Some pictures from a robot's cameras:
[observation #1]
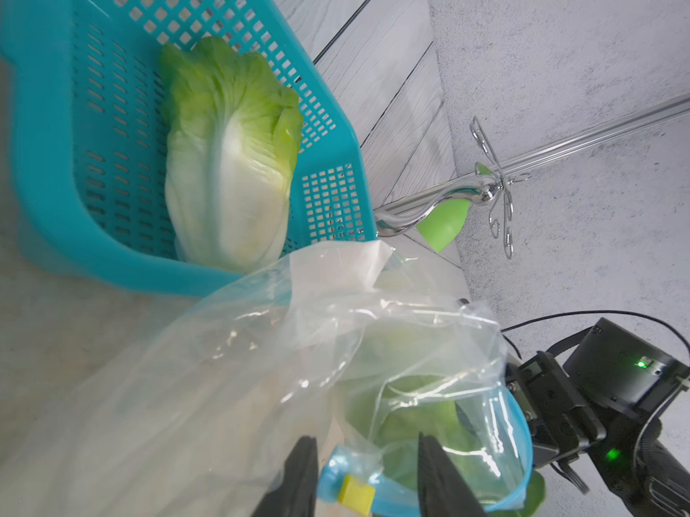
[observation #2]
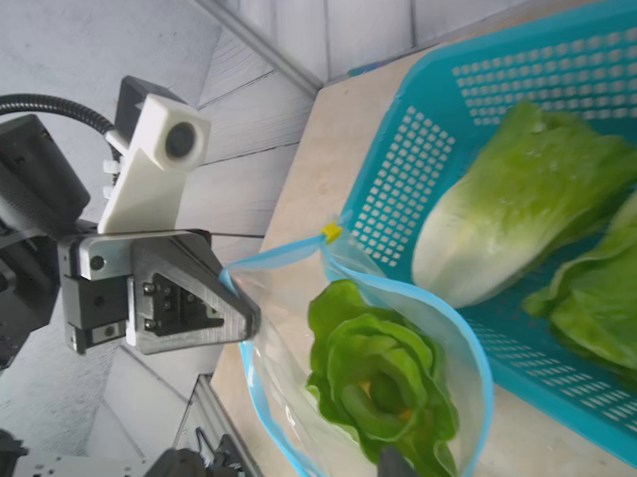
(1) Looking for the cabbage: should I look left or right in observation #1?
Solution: left
